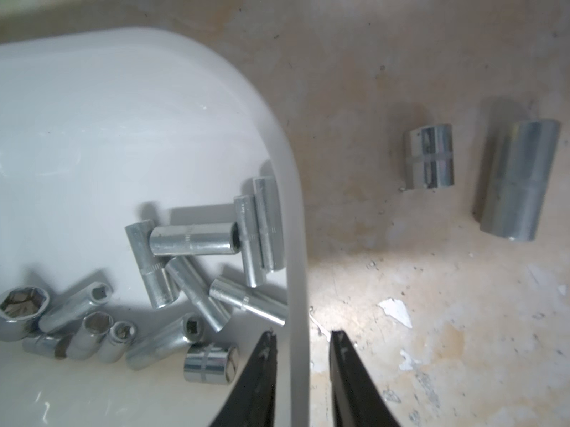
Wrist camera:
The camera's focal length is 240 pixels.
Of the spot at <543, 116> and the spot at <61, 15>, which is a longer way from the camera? the spot at <61, 15>
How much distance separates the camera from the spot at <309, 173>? 128 mm
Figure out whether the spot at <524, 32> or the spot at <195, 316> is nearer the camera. the spot at <524, 32>
